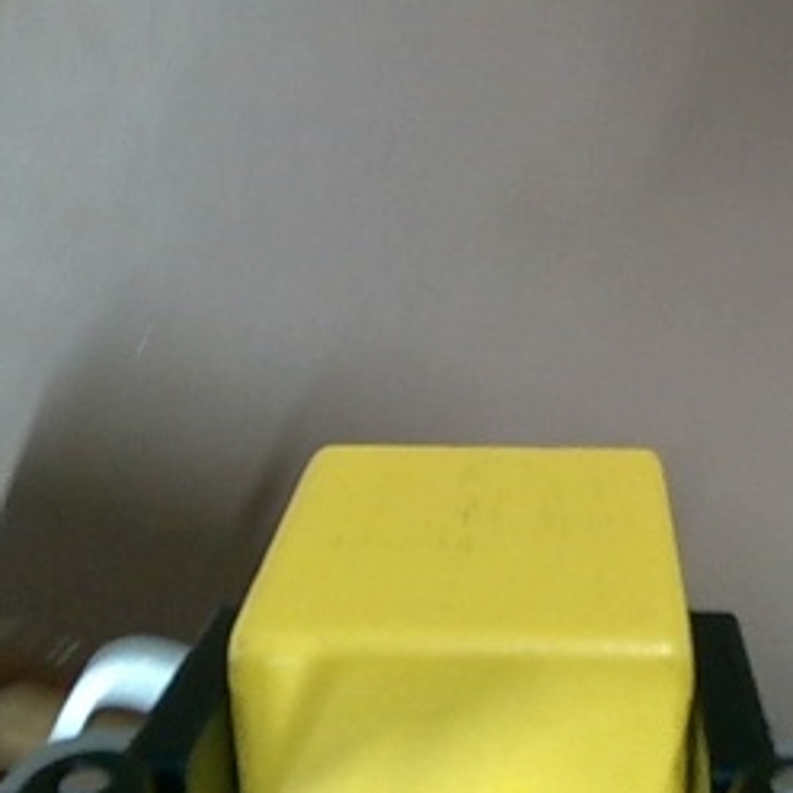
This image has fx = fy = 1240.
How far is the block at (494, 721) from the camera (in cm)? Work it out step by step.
True size ≈ 4.8 cm
Endpoints: (238, 721), (685, 721)
Size in the image = 685 - 238 = 447 px
Depth = focal length · true size / size in the image = 1240 · 4.8 / 447 = 13.3 cm
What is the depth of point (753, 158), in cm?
49.7
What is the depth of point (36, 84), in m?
0.460
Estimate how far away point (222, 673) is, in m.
0.142
